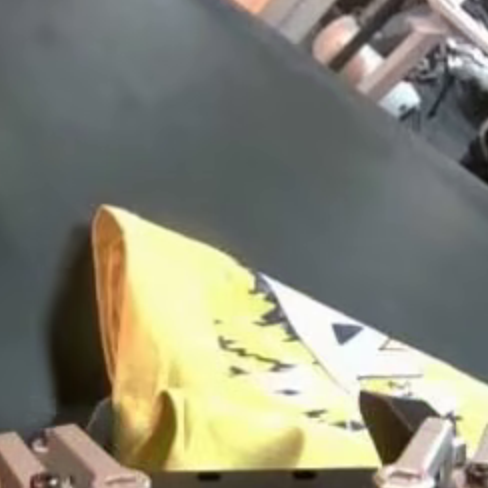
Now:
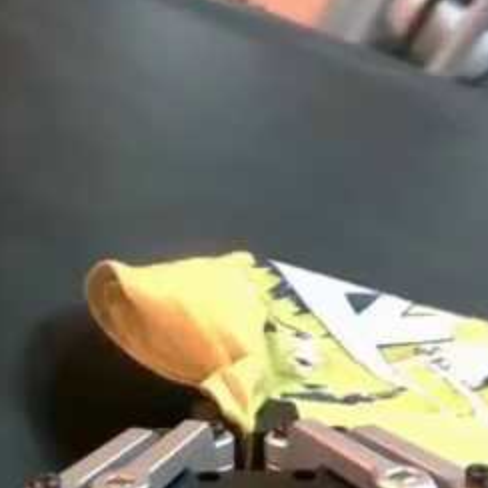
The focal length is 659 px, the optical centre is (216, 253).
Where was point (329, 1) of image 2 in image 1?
[263, 8]
